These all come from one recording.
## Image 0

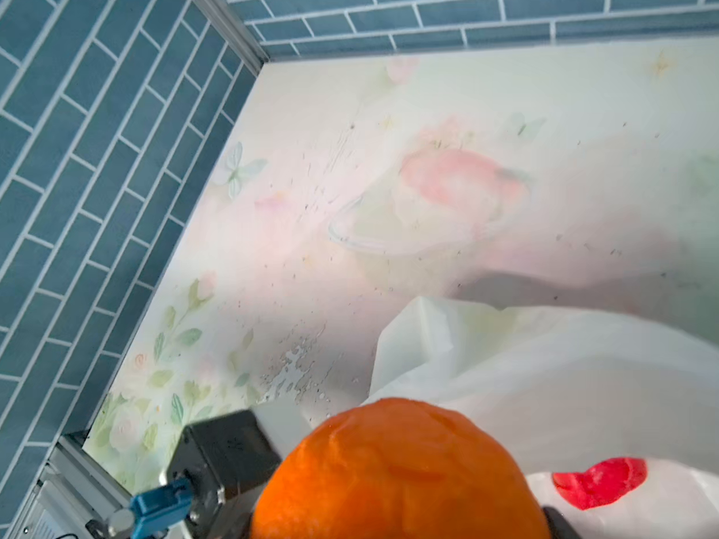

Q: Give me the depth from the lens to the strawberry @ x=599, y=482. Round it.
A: 0.28 metres
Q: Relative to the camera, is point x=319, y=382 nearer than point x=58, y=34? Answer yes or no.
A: Yes
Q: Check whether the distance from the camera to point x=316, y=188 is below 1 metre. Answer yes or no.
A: Yes
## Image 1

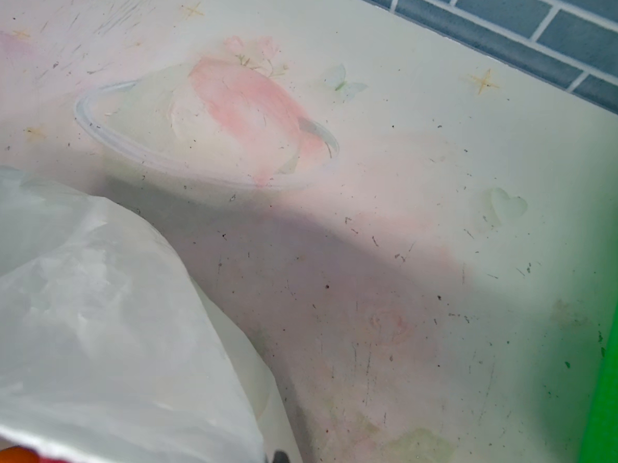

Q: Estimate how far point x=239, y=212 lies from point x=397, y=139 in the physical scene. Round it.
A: 0.18 metres
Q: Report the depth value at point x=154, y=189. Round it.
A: 0.33 metres
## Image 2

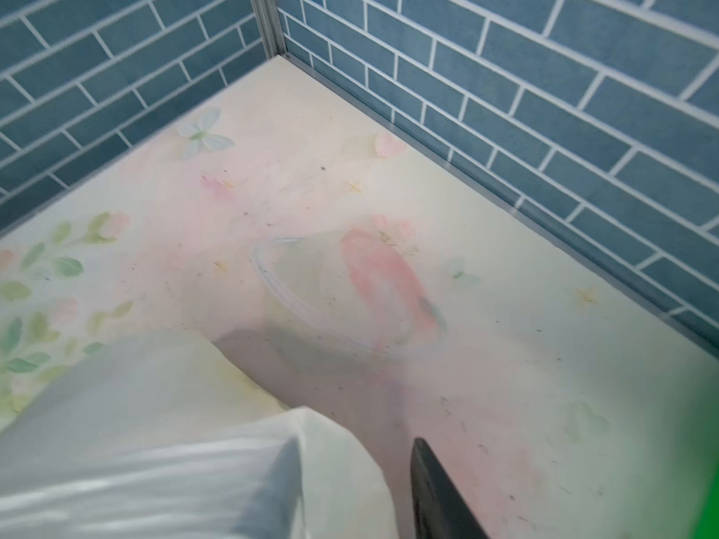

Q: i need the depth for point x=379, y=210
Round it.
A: 0.45 metres
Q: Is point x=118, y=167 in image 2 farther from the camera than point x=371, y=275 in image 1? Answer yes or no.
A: Yes
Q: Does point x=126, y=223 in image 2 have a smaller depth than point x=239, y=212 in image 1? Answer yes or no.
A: No
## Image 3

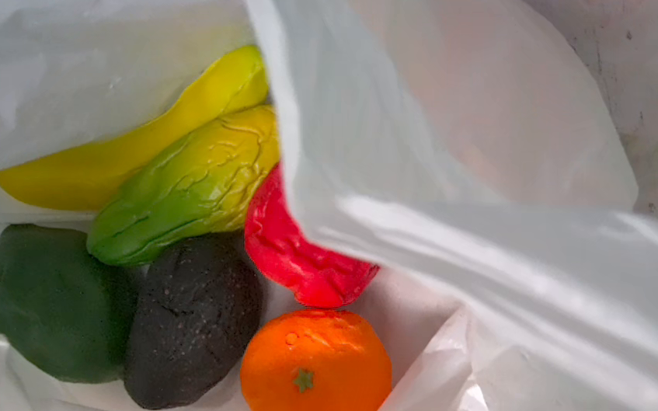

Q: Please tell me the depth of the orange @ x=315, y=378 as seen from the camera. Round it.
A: 0.26 metres
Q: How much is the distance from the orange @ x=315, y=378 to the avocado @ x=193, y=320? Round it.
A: 0.07 metres
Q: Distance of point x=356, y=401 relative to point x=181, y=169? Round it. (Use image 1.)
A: 0.25 metres
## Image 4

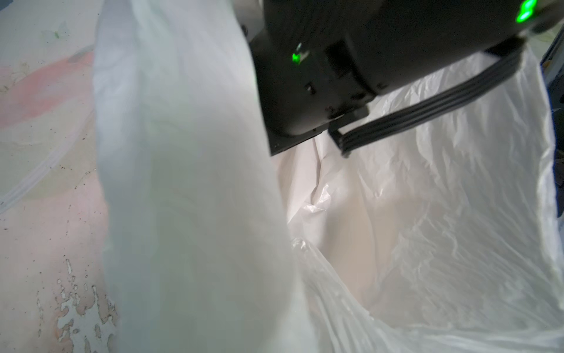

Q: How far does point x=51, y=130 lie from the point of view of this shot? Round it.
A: 0.27 metres
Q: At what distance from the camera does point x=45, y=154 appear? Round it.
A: 0.26 metres
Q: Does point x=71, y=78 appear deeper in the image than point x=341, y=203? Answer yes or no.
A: Yes
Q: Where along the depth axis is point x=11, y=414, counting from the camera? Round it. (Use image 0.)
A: 0.61 metres
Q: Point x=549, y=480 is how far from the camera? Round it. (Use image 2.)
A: 0.30 metres
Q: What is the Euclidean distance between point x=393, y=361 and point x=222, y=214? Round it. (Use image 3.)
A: 0.12 metres
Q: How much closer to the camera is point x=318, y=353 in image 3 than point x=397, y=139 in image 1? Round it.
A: 0.12 metres
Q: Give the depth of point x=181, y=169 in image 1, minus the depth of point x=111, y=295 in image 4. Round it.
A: 0.12 metres
